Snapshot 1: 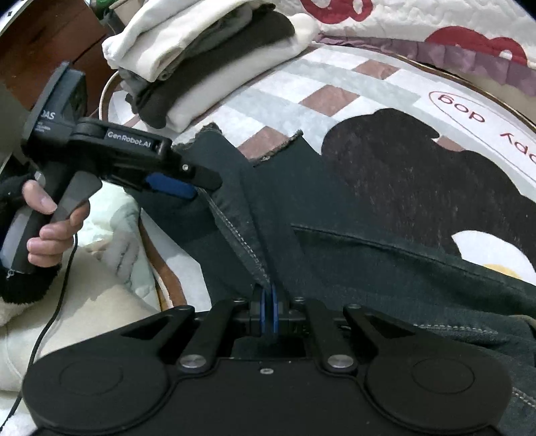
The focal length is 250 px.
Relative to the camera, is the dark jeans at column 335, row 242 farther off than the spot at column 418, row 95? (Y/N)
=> N
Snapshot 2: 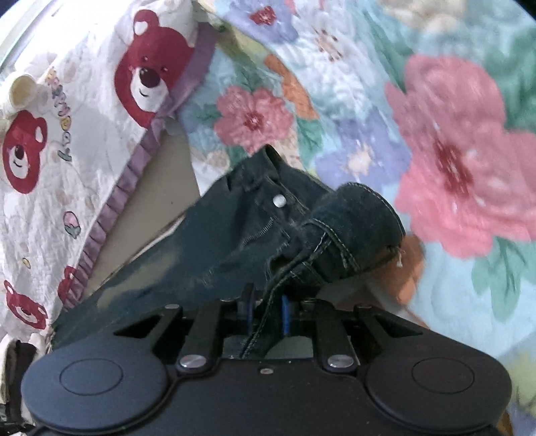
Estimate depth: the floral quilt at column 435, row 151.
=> 15.0 centimetres
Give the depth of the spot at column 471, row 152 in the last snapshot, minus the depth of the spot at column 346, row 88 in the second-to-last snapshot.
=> -22.4 centimetres
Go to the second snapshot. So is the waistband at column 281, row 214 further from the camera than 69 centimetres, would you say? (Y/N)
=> N
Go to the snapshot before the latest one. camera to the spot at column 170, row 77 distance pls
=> 34.0 centimetres
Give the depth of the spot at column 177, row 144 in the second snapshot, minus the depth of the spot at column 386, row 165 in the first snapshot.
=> 26.8 centimetres
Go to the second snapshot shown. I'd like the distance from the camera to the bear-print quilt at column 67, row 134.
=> 42.1 centimetres
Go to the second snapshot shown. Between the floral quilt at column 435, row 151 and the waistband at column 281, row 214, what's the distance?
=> 21.1 centimetres
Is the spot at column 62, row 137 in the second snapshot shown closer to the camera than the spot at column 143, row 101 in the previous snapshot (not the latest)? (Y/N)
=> N
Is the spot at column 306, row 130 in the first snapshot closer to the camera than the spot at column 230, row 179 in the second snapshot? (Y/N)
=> Y
